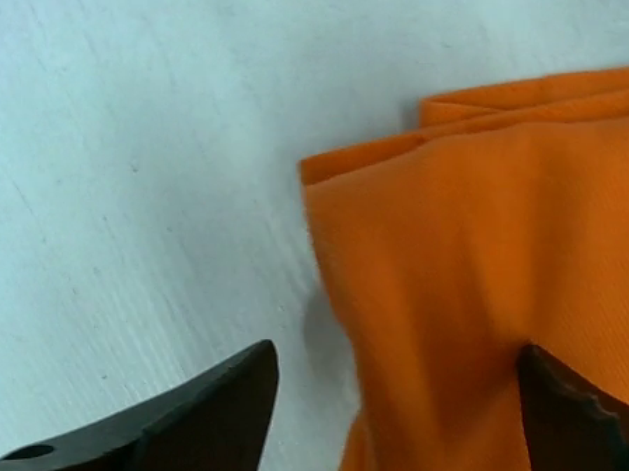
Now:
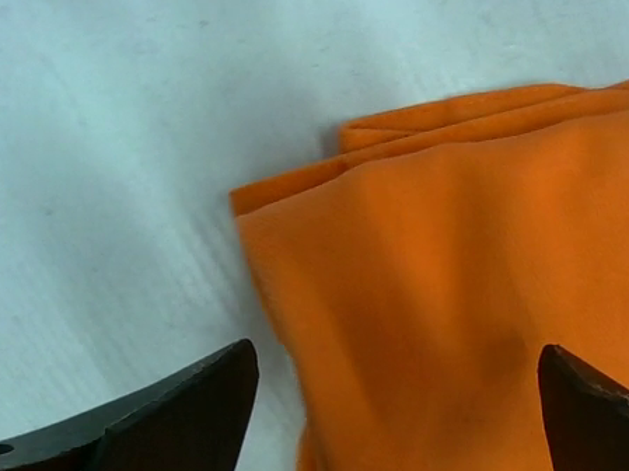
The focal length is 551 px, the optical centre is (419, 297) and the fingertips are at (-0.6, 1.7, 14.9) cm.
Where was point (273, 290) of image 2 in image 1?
[338, 266]
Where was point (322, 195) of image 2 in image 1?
[394, 170]
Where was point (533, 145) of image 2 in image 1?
out of view
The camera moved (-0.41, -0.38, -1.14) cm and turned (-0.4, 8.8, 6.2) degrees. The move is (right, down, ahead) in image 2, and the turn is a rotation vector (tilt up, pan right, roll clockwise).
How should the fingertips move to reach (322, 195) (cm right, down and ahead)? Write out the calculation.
In image 1: (394, 170)
Lens distortion: small
Without the rotation = (394, 170) rotated by (0.4, -8.8, -6.2) degrees = (294, 171)
Disparity in x = 294 - 322 = -28 px
Pixels from centre = 294 - 419 = -125 px
Depth = (focal length * move right - pixels from centre * move ahead) / disparity = (551 * (-0.41) - (-125) * (-1.14)) / (-28) = (-225.91 - 142.5) / (-28) = -368.41 / (-28) = 13.2 cm
Right of the camera = (x - centre x) * depth / focal length = (322 - 419) * 13.2 / 551 = -2.3 cm
Down from the camera = (y - centre y) * depth / focal length = (195 - 297) * 13.2 / 551 = -2.4 cm
From the fingertips = (right, down, depth) - fingertips = (-2.3, -2.4, 13.2) - (-0.6, 1.7, 14.9) = (-1.7, -4.1, -1.7) cm
Between the fingers? no
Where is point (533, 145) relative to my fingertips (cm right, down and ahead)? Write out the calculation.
In image 1: out of view, so can't triangulate
Depth by eye: about 13.6 cm
Right of the camera = (x - centre x) * depth / focal length = (533 - 419) * 13.6 / 551 = 2.8 cm
Down from the camera = (y - centre y) * depth / focal length = (145 - 297) * 13.6 / 551 = -3.8 cm
From the fingertips = (right, down, depth) - fingertips = (2.8, -3.8, 13.6) - (-0.6, 1.7, 14.9) = (3.4, -5.5, -1.3) cm
Between the fingers? no
